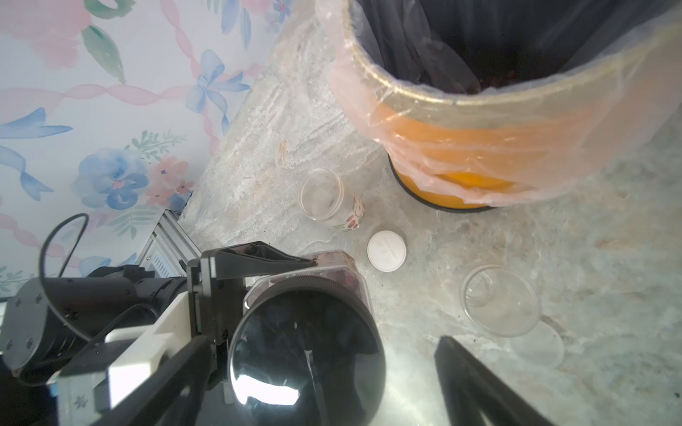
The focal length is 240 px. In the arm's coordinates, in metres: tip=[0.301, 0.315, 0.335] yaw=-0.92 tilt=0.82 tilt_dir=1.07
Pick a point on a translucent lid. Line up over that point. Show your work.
Translucent lid: at (537, 344)
Where the gripper would land: (351, 335)
Offset right in the image ≈ 0.156 m
Offset up in the image ≈ -0.043 m
Image right, in the arm's axes = (cos(yaw), sin(yaw)) = (cos(-0.92), sin(-0.92)) = (0.606, -0.796)
Image up, in the arm's axes = (-sin(yaw), cos(yaw)) = (0.796, 0.606)
Move = offset right × image right + offset up × image up = 0.156 × (0.606, -0.796) + (-0.043) × (0.796, 0.606) = (0.060, -0.150) m
Target = tip + move = (0.301, 0.315) + (0.060, -0.150) = (0.361, 0.165) m
Length of the move = √(0.060² + (-0.150)²) = 0.162 m
Lined up to begin with (within 0.02 m)? 0.162 ≥ 0.02, so no
